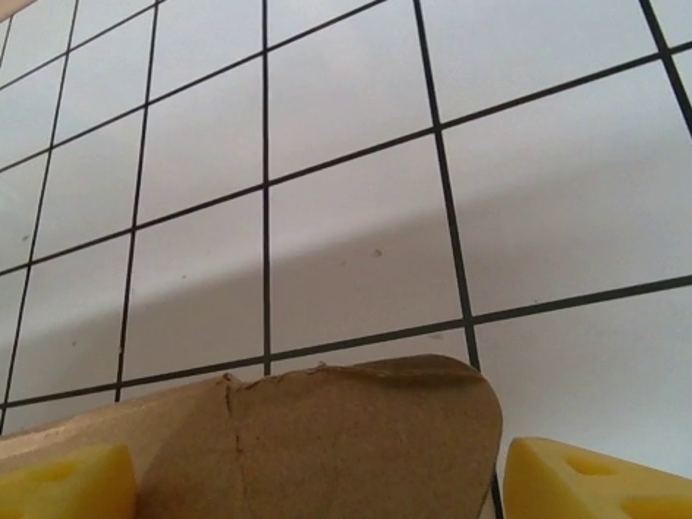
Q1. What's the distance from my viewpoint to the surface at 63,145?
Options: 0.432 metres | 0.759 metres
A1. 0.432 metres

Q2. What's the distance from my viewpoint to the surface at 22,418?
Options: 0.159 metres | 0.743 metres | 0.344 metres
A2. 0.344 metres

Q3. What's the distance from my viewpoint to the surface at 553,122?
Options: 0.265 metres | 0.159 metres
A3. 0.265 metres

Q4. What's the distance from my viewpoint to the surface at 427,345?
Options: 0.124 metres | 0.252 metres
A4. 0.252 metres

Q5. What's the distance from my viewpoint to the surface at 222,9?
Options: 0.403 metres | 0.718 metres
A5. 0.403 metres

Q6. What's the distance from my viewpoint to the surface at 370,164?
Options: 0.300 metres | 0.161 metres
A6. 0.300 metres

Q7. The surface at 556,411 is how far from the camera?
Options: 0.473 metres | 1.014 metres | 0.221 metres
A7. 0.221 metres

